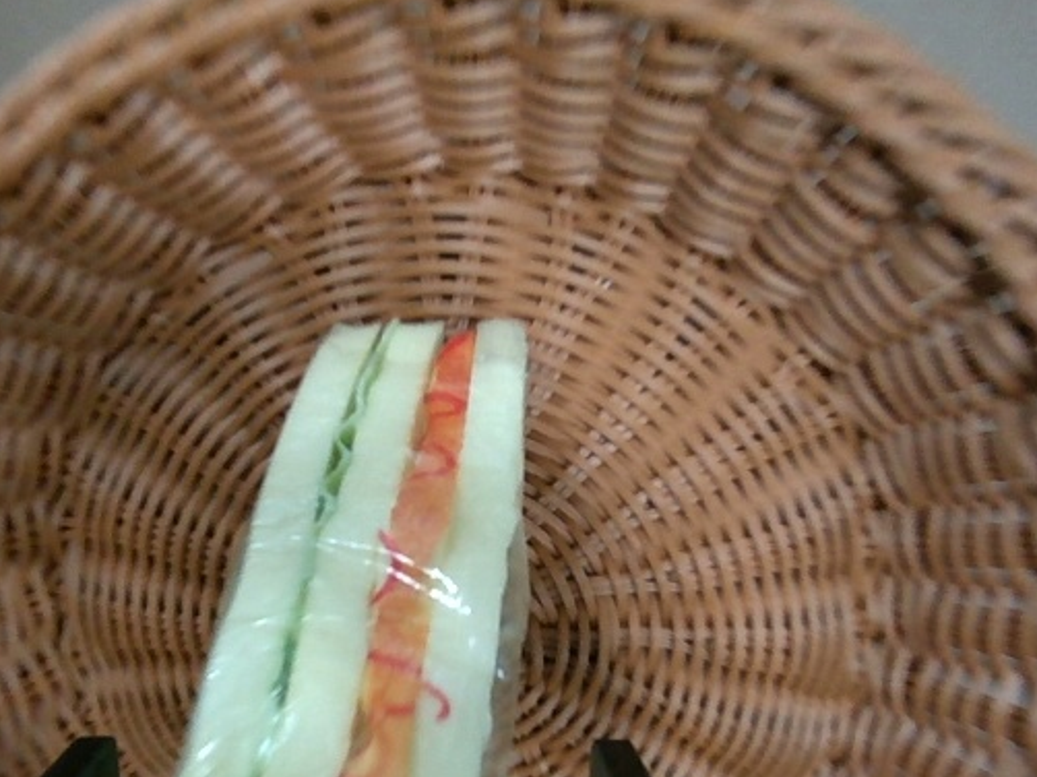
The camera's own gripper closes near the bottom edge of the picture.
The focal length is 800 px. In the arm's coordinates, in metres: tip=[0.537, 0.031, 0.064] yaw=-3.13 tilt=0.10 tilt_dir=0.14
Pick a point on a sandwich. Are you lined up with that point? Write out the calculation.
Sandwich: at (374, 672)
Going straight down, the gripper lands at: (361, 750)
Error right in the image ≈ 0.007 m
Error up in the image ≈ 0.027 m
Image right, in the arm's axes = (cos(yaw), sin(yaw)) = (cos(-3.13), sin(-3.13)) = (-1.000, -0.012)
Image up, in the arm's axes = (-sin(yaw), cos(yaw)) = (0.012, -1.000)
Move = error right · image right + error up · image up = 0.007 · (-1.000, -0.012) + 0.027 · (0.012, -1.000) = (-0.007, -0.027) m
New position = tip + move = (0.537, 0.031) + (-0.007, -0.027) = (0.530, 0.004) m
Length of the move = √((-0.007)² + (-0.027)²) = 0.028 m
Lined up (within 0.02 m)? 0.028 ≥ 0.02, so no
